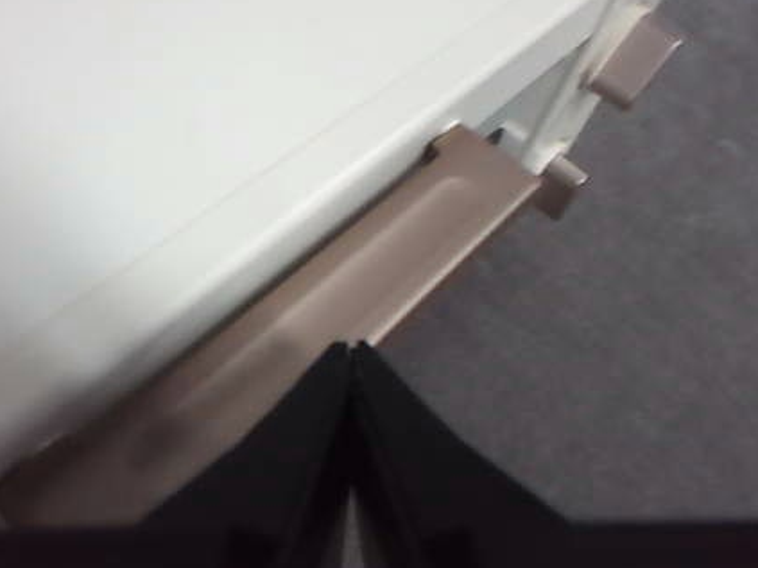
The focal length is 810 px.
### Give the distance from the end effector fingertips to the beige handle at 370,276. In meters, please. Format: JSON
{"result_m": 0.053}

